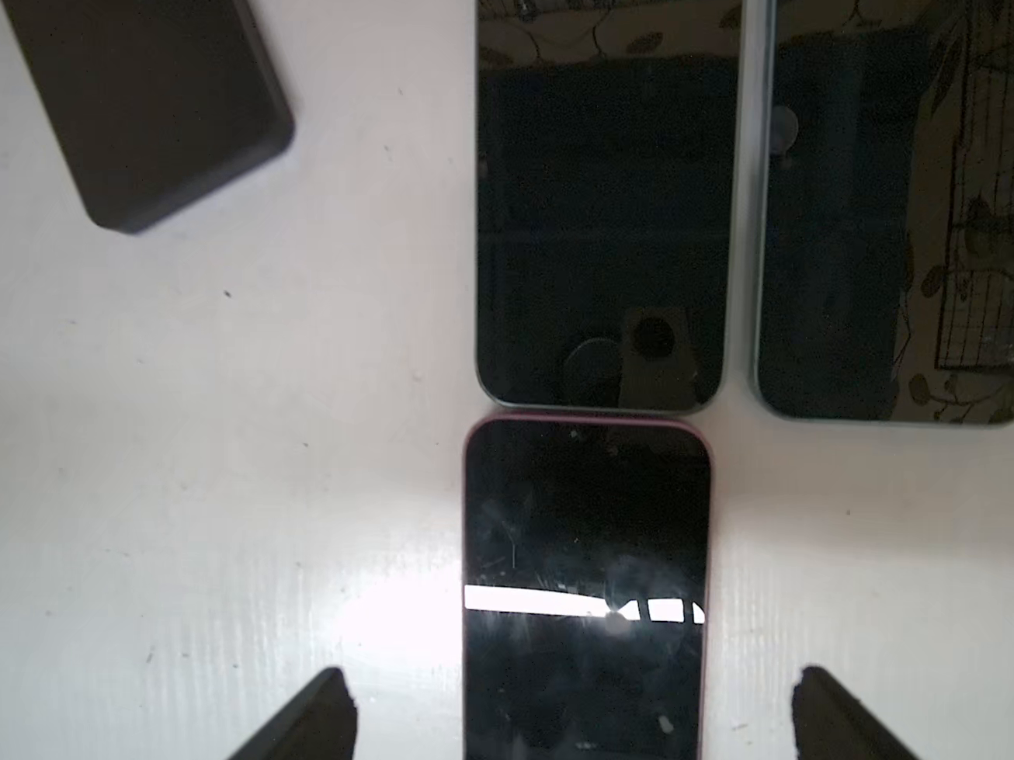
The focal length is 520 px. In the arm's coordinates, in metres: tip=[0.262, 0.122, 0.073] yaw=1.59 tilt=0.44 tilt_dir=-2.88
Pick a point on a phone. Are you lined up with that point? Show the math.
Phone: pixel (588, 494)
Spot straight below the gripper: (590, 575)
Offset right in the picture ≈ -0.001 m
Offset up in the picture ≈ 0.022 m
Picture right, in the arm's axes = (cos(yaw), sin(yaw)) = (cos(1.59), sin(1.59)) = (-0.019, 1.000)
Picture up, in the arm's axes = (-sin(yaw), cos(yaw)) = (-1.000, -0.019)
Move = offset right · picture right + offset up · picture up = -0.001 · (-0.019, 1.000) + 0.022 · (-1.000, -0.019) = (-0.022, -0.001) m
New position = tip + move = (0.262, 0.122) + (-0.022, -0.001) = (0.240, 0.121) m
Length of the move = √((-0.022)² + (-0.001)²) = 0.022 m
Lined up (within 0.02 m)? 0.022 ≥ 0.02, so no
